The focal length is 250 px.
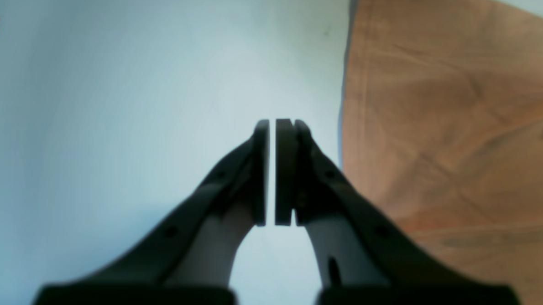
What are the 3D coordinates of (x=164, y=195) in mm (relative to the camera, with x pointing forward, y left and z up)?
(223, 95, -38)

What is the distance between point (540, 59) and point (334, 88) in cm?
19.1

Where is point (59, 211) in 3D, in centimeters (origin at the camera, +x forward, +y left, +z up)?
(23.0, 19.3, -5.4)

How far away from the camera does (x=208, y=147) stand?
228mm

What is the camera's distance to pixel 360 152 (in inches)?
8.35

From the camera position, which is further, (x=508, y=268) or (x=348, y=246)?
(x=508, y=268)

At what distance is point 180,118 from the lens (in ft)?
0.779

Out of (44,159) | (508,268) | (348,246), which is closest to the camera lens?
(348,246)

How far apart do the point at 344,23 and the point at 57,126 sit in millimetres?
303

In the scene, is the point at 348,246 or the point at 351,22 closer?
the point at 348,246

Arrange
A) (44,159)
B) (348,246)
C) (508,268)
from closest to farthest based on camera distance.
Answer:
(348,246), (508,268), (44,159)

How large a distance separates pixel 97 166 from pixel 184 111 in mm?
95

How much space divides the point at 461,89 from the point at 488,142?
52 millimetres

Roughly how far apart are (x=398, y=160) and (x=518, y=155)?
9.9 cm

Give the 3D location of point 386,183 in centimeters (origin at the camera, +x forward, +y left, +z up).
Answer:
(20.3, -9.6, -2.6)

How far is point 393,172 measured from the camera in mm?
205

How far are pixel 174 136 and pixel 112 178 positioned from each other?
68 mm

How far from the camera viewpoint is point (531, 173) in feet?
0.635

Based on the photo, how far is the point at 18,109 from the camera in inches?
10.21

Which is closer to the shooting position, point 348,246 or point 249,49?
point 348,246

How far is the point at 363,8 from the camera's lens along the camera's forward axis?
245 mm

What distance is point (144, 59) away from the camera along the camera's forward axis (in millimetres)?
257

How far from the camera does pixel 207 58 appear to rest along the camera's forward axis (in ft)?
0.820
